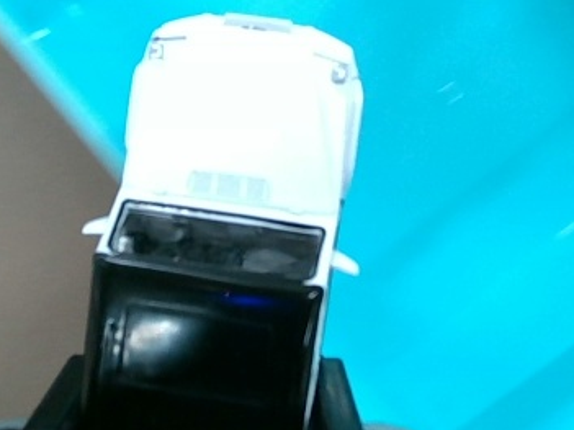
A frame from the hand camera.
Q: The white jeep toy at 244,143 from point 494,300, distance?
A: ~235 mm
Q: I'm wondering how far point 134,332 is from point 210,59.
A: ~58 mm
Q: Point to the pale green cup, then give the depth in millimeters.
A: Pale green cup not visible
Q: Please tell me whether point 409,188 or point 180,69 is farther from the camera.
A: Point 409,188
